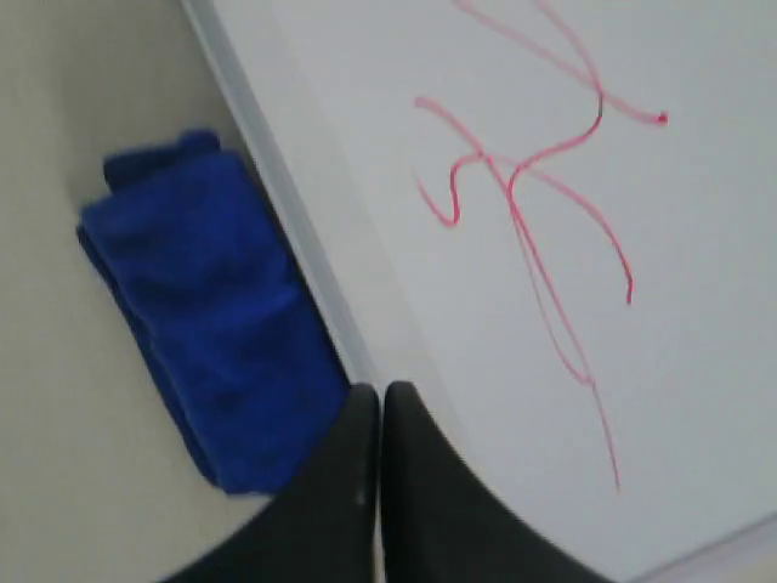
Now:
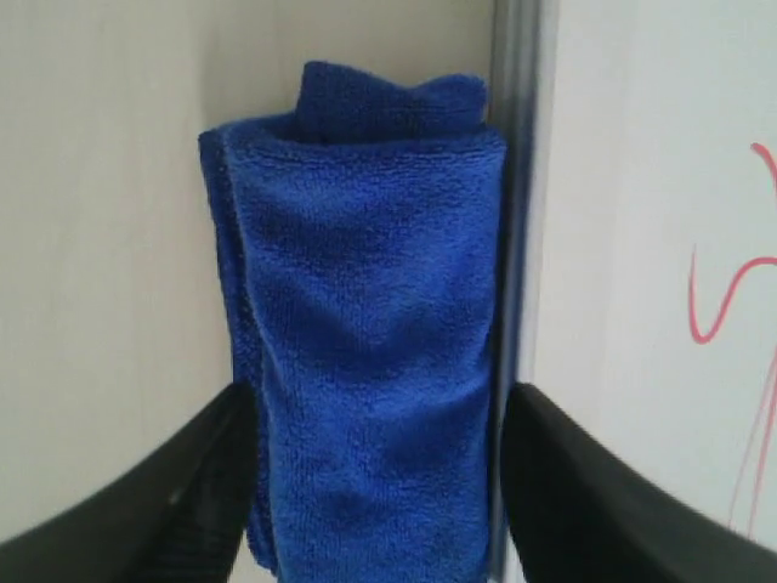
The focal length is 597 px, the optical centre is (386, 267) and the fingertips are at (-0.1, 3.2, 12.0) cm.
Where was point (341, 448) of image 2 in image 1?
[210, 360]
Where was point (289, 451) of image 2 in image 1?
[181, 377]
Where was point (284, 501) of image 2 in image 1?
[191, 408]
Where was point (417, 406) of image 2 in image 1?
[250, 317]
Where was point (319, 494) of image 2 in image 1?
[210, 395]
